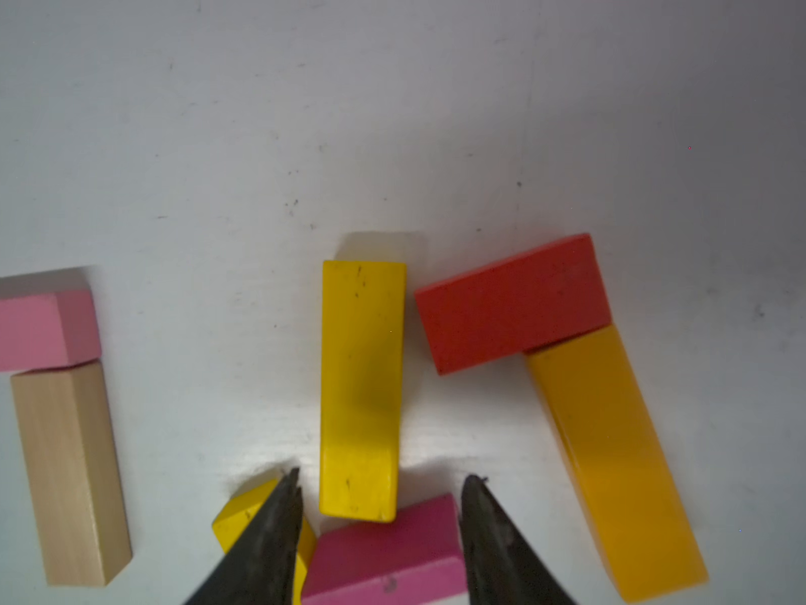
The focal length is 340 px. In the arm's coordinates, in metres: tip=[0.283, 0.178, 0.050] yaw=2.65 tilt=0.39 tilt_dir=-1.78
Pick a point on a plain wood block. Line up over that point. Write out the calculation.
Plain wood block: pixel (60, 398)
Spot straight below the gripper: (394, 442)
Gap right in the image ≈ -0.138 m
Gap up in the image ≈ 0.009 m
Image right, in the arm's axes = (cos(yaw), sin(yaw)) = (cos(2.65), sin(2.65)) = (-0.882, 0.472)
Image up, in the arm's axes = (-sin(yaw), cos(yaw)) = (-0.472, -0.882)
Move = gap right * image right + gap up * image up = -0.138 * (-0.882, 0.472) + 0.009 * (-0.472, -0.882) = (0.117, -0.073) m
Target = tip + move = (0.283, 0.178) + (0.117, -0.073) = (0.400, 0.105) m
Distance to move = sqrt(0.117^2 + (-0.073)^2) = 0.138 m
Lined up to begin with (within 0.02 m)? 0.138 >= 0.02, so no
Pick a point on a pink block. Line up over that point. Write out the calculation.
Pink block: pixel (30, 333)
Spot straight below the gripper: (394, 442)
Gap right in the image ≈ -0.149 m
Gap up in the image ≈ 0.034 m
Image right, in the arm's axes = (cos(yaw), sin(yaw)) = (cos(2.65), sin(2.65)) = (-0.882, 0.472)
Image up, in the arm's axes = (-sin(yaw), cos(yaw)) = (-0.472, -0.882)
Move = gap right * image right + gap up * image up = -0.149 * (-0.882, 0.472) + 0.034 * (-0.472, -0.882) = (0.115, -0.100) m
Target = tip + move = (0.283, 0.178) + (0.115, -0.100) = (0.398, 0.078) m
Distance to move = sqrt(0.115^2 + (-0.100)^2) = 0.152 m
Lined up to begin with (within 0.02 m)? 0.152 >= 0.02, so no
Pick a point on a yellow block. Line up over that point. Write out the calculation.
Yellow block: pixel (581, 372)
Spot straight below the gripper: (394, 442)
Gap right in the image ≈ 0.063 m
Gap up in the image ≈ 0.028 m
Image right, in the arm's axes = (cos(yaw), sin(yaw)) = (cos(2.65), sin(2.65)) = (-0.882, 0.472)
Image up, in the arm's axes = (-sin(yaw), cos(yaw)) = (-0.472, -0.882)
Move = gap right * image right + gap up * image up = 0.063 * (-0.882, 0.472) + 0.028 * (-0.472, -0.882) = (-0.069, 0.005) m
Target = tip + move = (0.283, 0.178) + (-0.069, 0.005) = (0.214, 0.183) m
Distance to move = sqrt((-0.069)^2 + 0.005^2) = 0.069 m
Lined up to begin with (within 0.02 m)? 0.069 >= 0.02, so no
